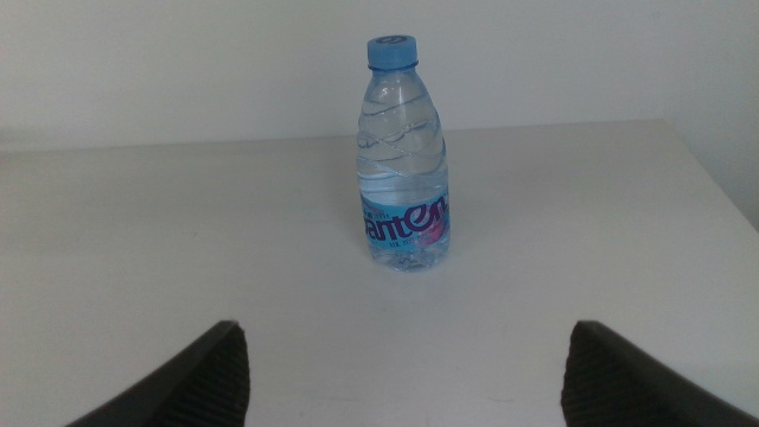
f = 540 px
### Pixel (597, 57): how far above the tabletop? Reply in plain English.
Its height is 0.076 m.

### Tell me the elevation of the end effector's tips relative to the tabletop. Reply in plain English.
The tips are 0.162 m up.

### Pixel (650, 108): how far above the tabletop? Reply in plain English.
Its height is 0.016 m.

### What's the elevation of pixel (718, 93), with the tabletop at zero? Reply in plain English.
It's 0.030 m up.

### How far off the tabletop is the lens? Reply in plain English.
It's 0.250 m up.

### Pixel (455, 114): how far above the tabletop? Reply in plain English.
It's 0.020 m up.

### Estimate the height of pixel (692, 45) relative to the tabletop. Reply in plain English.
Its height is 0.083 m.

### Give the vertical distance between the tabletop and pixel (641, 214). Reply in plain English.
It's 0.000 m up.

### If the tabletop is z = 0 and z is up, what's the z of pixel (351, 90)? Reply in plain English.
It's 0.056 m up.

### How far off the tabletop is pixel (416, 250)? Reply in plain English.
It's 0.023 m up.

